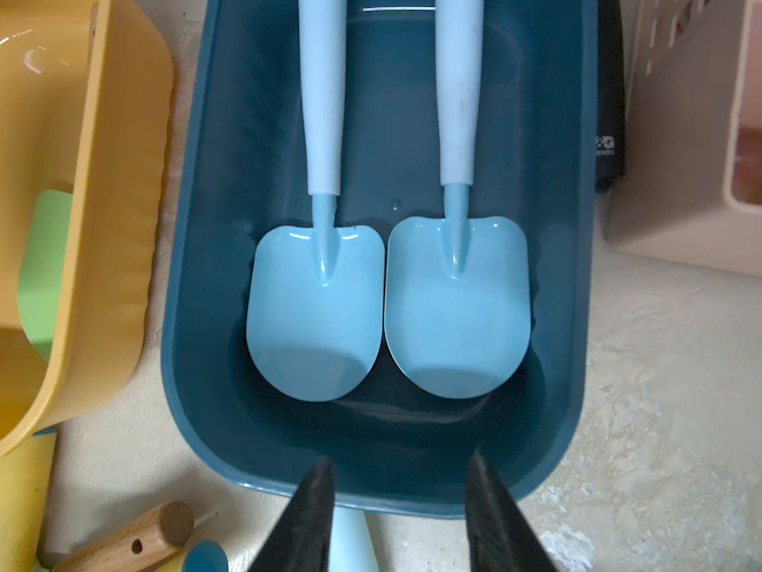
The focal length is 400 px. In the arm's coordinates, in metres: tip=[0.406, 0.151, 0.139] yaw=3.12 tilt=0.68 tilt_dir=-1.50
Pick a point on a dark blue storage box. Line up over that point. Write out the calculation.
Dark blue storage box: at (399, 439)
Where the gripper would land: (417, 421)
Offset right in the image ≈ -0.008 m
Offset up in the image ≈ -0.007 m
Image right, in the arm's axes = (cos(yaw), sin(yaw)) = (cos(3.12), sin(3.12)) = (-1.000, 0.022)
Image up, in the arm's axes = (-sin(yaw), cos(yaw)) = (-0.022, -1.000)
Move = offset right · image right + offset up · image up = -0.008 · (-1.000, 0.022) + (-0.007) · (-0.022, -1.000) = (0.008, 0.007) m
Goal = tip + move = (0.406, 0.151) + (0.008, 0.007) = (0.414, 0.158) m
Length of the move = √(0.008² + 0.007²) = 0.011 m
Lined up to begin with (within 0.02 m)? 0.011 < 0.02, so yes
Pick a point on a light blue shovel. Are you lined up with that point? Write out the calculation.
Light blue shovel: at (459, 314)
Where the gripper would land: (417, 421)
Offset right in the image ≈ 0.021 m
Offset up in the image ≈ 0.049 m
Image right, in the arm's axes = (cos(yaw), sin(yaw)) = (cos(3.12), sin(3.12)) = (-1.000, 0.022)
Image up, in the arm's axes = (-sin(yaw), cos(yaw)) = (-0.022, -1.000)
Move = offset right · image right + offset up · image up = 0.021 · (-1.000, 0.022) + 0.049 · (-0.022, -1.000) = (-0.022, -0.049) m
Goal = tip + move = (0.406, 0.151) + (-0.022, -0.049) = (0.384, 0.102) m
Length of the move = √((-0.022)² + (-0.049)²) = 0.054 m
Lined up (within 0.02 m)? 0.054 ≥ 0.02, so no
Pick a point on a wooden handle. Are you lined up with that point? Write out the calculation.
Wooden handle: at (150, 539)
Where the gripper would land: (417, 421)
Offset right in the image ≈ -0.126 m
Offset up in the image ≈ -0.051 m
Image right, in the arm's axes = (cos(yaw), sin(yaw)) = (cos(3.12), sin(3.12)) = (-1.000, 0.022)
Image up, in the arm's axes = (-sin(yaw), cos(yaw)) = (-0.022, -1.000)
Move = offset right · image right + offset up · image up = -0.126 · (-1.000, 0.022) + (-0.051) · (-0.022, -1.000) = (0.127, 0.048) m
Goal = tip + move = (0.406, 0.151) + (0.127, 0.048) = (0.533, 0.199) m
Length of the move = √(0.127² + 0.048²) = 0.136 m
Lined up (within 0.02 m)? 0.136 ≥ 0.02, so no
